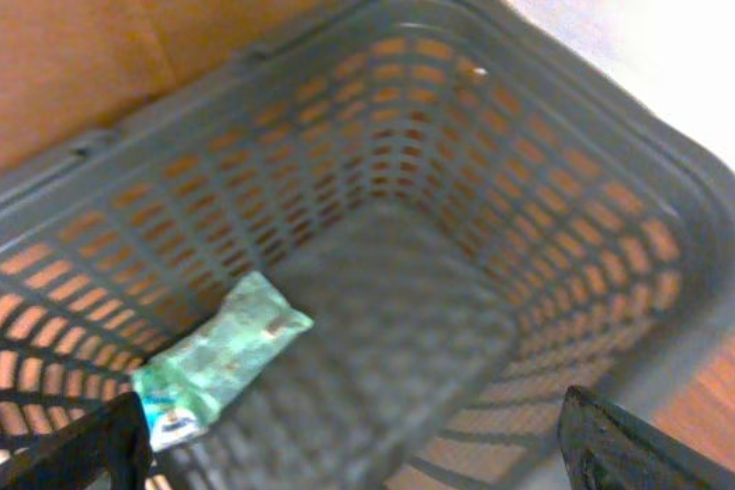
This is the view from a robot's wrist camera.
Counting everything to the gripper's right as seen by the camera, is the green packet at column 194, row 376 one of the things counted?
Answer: no
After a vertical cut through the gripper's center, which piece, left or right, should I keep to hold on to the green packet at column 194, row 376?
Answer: left
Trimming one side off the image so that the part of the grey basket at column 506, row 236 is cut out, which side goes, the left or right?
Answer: right
